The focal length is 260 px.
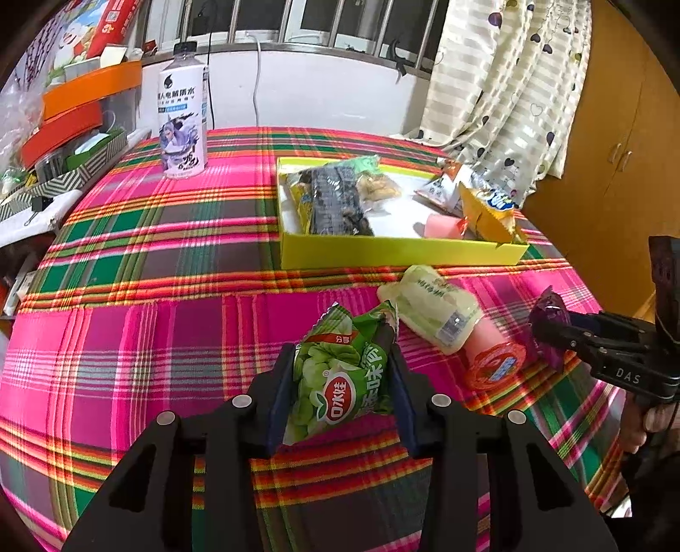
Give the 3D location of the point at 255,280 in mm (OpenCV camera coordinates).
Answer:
(-60, -3, 185)

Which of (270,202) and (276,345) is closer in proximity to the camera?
(276,345)

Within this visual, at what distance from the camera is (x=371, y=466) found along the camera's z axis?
114 mm

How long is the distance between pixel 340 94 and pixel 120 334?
2.559ft

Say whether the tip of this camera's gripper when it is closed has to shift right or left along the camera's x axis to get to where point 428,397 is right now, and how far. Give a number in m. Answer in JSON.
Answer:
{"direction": "right", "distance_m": 0.031}

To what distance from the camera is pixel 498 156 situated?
2.546 ft

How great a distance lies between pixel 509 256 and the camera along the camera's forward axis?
0.252m

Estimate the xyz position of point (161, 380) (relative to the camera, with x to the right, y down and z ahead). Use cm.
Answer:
(-10.3, 5.6, 12.0)

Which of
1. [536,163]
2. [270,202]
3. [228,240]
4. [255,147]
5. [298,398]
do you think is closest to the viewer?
[298,398]

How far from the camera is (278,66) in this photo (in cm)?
51.2

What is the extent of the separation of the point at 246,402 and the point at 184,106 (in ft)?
1.029

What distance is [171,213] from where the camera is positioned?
0.734 feet

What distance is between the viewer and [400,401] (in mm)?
85

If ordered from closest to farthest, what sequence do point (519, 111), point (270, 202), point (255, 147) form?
point (270, 202)
point (255, 147)
point (519, 111)

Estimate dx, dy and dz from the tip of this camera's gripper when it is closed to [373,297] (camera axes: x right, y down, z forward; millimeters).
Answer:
(27, -26, 64)

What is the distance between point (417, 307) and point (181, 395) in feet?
0.520

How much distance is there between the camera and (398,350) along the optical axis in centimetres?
10.7

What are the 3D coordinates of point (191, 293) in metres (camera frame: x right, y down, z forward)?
(-0.105, 0.006, 0.166)

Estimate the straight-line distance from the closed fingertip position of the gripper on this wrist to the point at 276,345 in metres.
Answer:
0.044

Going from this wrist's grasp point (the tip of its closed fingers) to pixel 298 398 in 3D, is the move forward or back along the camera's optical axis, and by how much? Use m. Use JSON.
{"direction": "back", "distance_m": 0.033}

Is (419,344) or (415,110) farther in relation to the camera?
(415,110)

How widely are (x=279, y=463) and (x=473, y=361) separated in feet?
0.418

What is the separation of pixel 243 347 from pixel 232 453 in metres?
0.099

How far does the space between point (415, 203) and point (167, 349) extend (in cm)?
30.8

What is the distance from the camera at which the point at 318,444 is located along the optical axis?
0.389 ft

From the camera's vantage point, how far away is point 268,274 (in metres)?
0.192

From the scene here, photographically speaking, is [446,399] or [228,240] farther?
[228,240]
